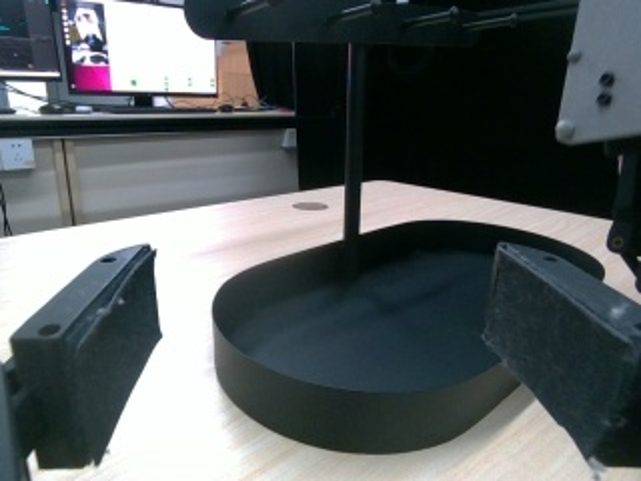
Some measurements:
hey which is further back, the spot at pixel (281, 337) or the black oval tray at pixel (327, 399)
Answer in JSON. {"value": "spot at pixel (281, 337)"}
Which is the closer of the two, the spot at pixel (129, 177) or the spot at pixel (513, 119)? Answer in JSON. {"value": "spot at pixel (513, 119)"}
